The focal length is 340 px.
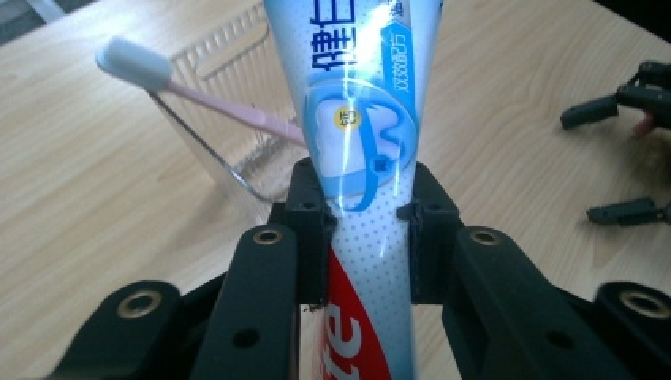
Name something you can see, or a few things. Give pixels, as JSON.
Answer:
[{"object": "clear plastic box", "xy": [228, 87]}]

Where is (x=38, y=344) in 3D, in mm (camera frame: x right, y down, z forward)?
(-190, 98, 218)

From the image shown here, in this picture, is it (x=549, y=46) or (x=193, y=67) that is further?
(x=549, y=46)

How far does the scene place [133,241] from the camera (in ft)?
0.815

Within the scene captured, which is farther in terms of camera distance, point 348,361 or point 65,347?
point 65,347

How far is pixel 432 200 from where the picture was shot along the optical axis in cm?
8.6

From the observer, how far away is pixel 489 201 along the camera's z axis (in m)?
0.280

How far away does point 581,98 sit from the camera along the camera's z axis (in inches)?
13.10

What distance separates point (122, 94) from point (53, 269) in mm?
154

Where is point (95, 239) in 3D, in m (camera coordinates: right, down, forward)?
(-0.174, 0.036, 0.247)

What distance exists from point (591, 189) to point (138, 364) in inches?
13.68

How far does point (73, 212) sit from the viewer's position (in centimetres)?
25.4

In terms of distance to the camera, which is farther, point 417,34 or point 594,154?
point 594,154

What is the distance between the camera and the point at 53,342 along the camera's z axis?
219 mm

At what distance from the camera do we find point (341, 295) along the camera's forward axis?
0.277 feet

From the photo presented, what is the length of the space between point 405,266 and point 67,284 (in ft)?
0.835

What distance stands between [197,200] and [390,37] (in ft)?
0.722

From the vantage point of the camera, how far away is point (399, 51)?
8.6 centimetres
